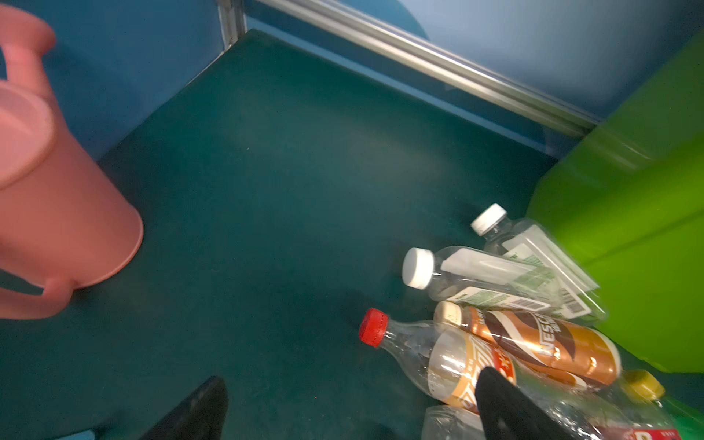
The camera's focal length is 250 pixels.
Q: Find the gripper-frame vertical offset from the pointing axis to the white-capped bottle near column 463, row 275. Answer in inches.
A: Down 1.9 inches.
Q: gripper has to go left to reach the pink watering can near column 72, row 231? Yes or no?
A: Yes.
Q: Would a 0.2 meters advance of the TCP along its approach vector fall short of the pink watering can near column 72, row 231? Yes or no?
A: No.
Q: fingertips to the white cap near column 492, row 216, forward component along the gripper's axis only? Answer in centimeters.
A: 21.2 centimeters.
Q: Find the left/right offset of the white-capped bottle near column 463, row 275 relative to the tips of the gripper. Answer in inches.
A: Right 4.5 inches.
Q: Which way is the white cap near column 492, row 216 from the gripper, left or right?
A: Right.
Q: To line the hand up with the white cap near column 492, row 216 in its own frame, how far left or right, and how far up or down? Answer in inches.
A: Right 7.1 inches, down 0.9 inches.
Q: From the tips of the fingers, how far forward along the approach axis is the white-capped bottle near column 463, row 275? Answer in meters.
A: 0.134 meters.
